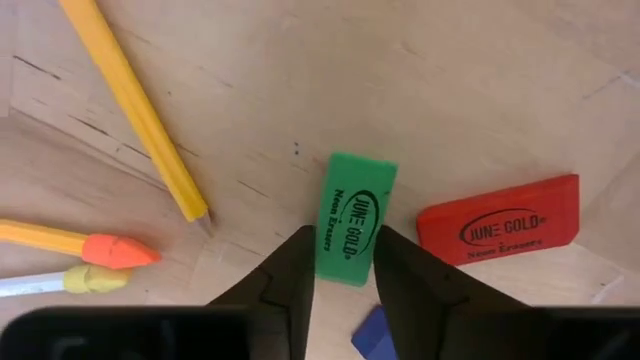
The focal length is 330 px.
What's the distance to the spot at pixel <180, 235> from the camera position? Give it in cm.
Maybe 10.9 centimetres.
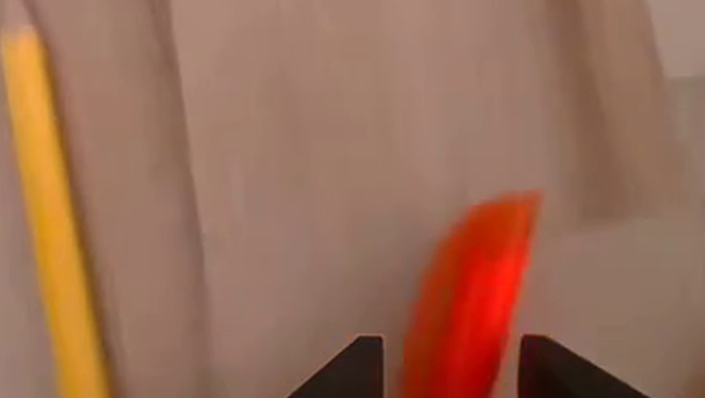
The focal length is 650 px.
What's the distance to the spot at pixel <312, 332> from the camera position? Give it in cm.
Maybe 11.9 centimetres.
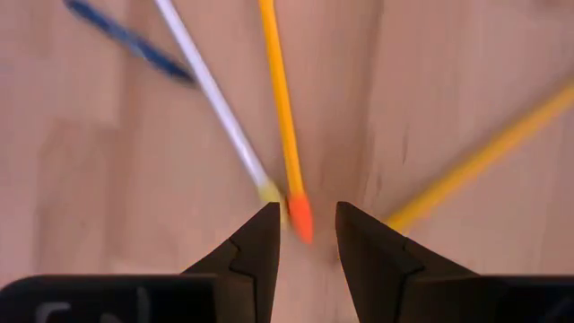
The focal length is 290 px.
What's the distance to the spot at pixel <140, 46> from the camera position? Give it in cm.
Maybe 15.5 centimetres.
